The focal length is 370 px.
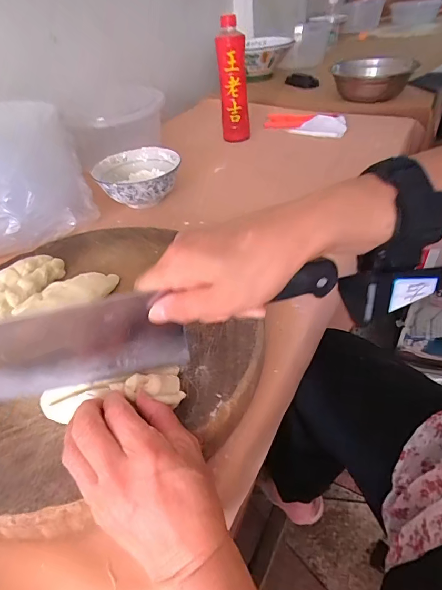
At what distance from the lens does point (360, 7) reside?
158.4 cm

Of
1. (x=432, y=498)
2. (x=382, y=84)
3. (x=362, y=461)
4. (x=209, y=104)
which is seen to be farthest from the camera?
(x=209, y=104)

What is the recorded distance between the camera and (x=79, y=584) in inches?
9.53

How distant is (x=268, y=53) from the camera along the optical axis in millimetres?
1105

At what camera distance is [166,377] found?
0.30 meters

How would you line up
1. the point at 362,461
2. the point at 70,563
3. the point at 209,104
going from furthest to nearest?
the point at 209,104
the point at 362,461
the point at 70,563

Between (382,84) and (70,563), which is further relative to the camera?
(382,84)

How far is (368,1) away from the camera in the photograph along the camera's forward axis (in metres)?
1.61

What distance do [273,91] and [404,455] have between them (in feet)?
3.26

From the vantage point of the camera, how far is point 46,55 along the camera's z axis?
808mm

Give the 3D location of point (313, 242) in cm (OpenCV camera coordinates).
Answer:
(5.7, -3.2, 22.7)

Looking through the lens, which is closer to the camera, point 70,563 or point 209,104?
point 70,563

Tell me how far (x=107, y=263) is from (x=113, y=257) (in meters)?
0.01

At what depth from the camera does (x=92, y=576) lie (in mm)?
245

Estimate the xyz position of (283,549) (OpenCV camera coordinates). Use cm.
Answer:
(14.3, 58.1, 84.7)

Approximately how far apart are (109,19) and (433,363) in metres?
1.53

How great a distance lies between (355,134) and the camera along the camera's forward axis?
809 millimetres

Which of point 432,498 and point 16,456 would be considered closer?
point 16,456

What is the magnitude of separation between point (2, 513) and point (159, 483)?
0.12 m

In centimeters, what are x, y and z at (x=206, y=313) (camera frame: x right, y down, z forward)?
(-0.9, 1.1, 23.2)

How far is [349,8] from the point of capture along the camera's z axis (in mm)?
1599

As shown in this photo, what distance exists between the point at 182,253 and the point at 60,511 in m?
0.19

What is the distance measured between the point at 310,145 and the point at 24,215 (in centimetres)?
60.4
